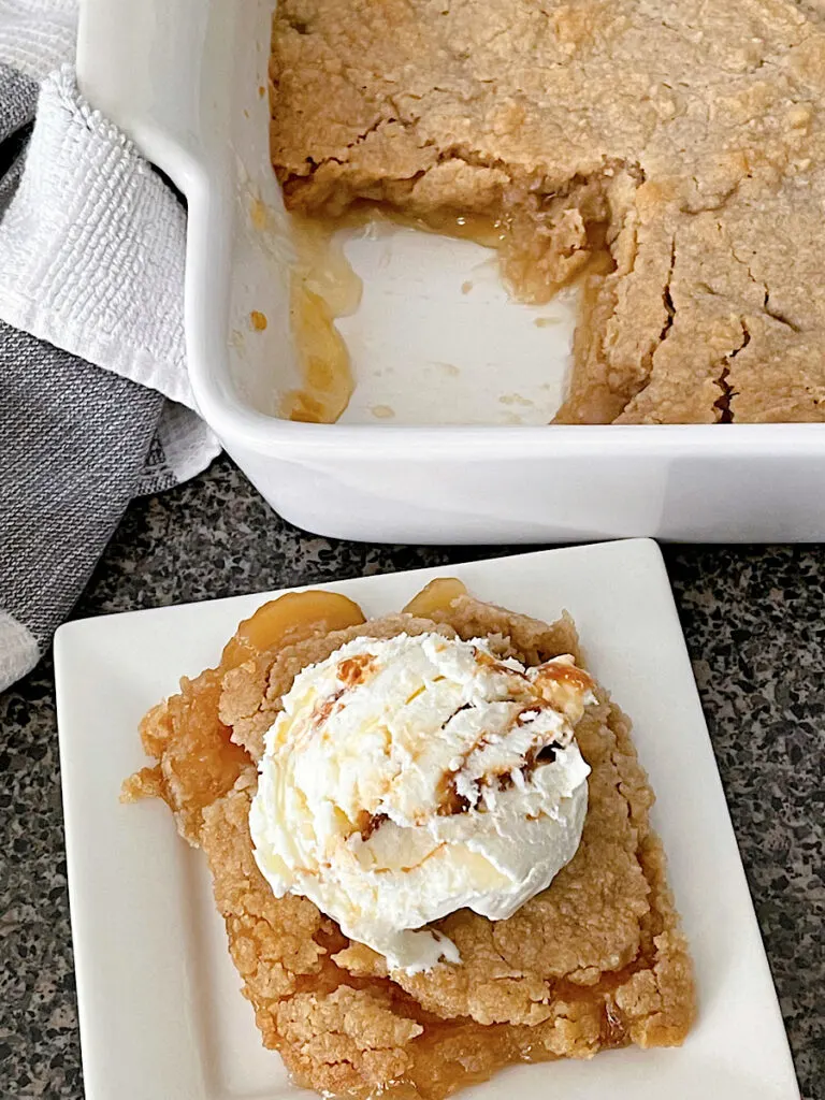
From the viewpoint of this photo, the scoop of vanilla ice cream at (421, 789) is 34.7cm away.
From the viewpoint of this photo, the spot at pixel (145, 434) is 41.5cm away.
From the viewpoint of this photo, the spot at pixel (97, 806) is 37.7cm away.
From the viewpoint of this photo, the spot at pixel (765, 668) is 40.0cm away.
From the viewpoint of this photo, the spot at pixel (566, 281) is 42.5cm away.
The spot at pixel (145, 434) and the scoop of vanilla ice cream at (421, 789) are 10.9cm apart.
